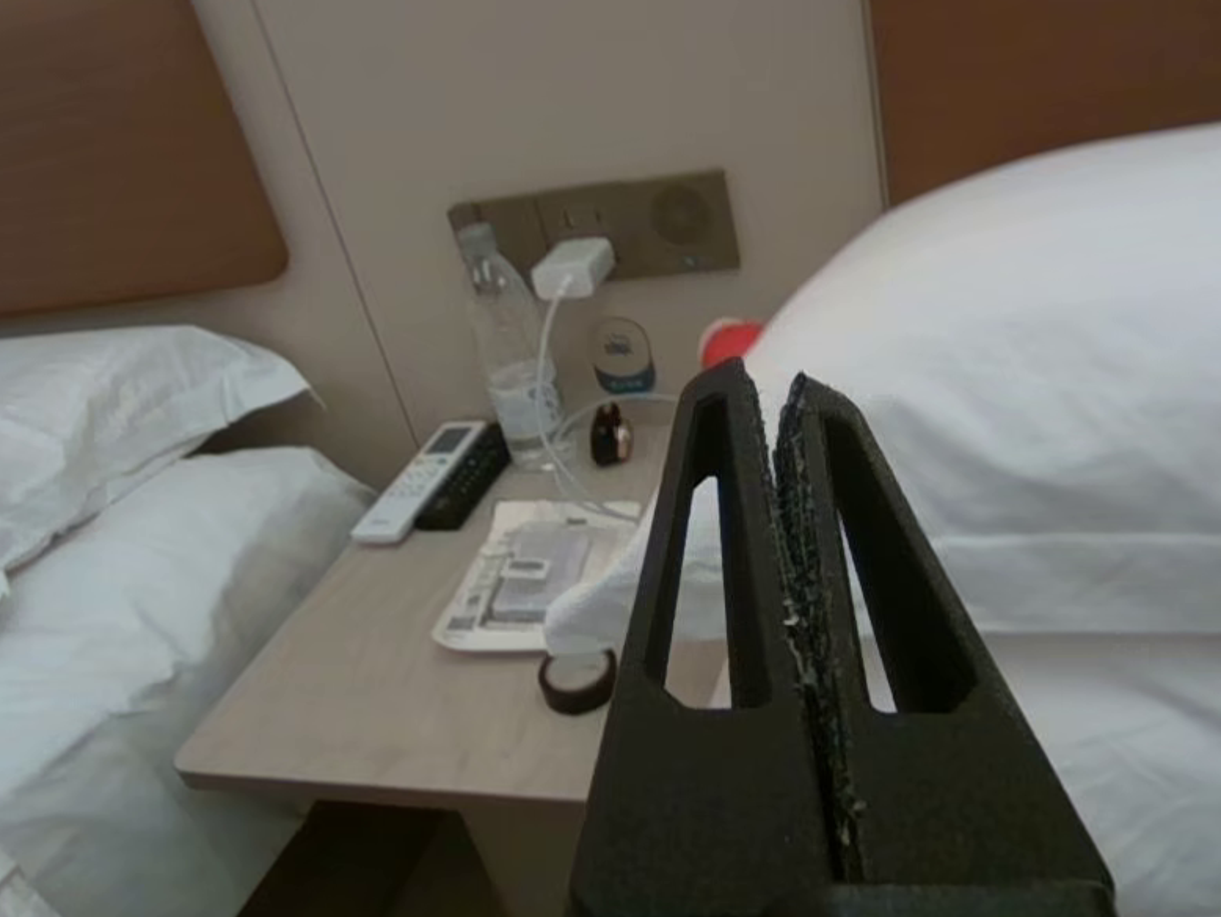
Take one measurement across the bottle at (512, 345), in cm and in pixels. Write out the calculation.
True size ≈ 24.8 cm
Opposite edges: (480, 224), (546, 468)
Size in pixels = √((546 - 480)² + (468 - 224)²) = 253 px
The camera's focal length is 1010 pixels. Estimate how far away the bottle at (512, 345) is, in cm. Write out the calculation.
Depth = focal length × true size / size in pixels = 1010 × 24.8 / 253 = 99.0 cm
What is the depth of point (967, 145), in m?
0.81
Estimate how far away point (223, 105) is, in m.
0.95
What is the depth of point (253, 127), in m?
0.97
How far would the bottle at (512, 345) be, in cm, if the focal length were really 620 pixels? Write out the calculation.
Depth = focal length × true size / size in pixels = 620 × 24.8 / 253 = 60.8 cm
